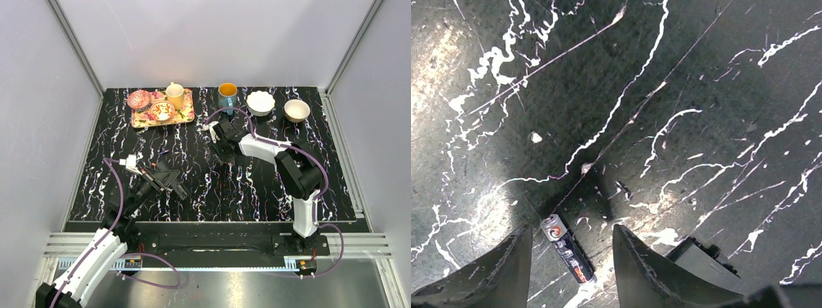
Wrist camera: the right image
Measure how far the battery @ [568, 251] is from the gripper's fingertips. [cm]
1.3 centimeters

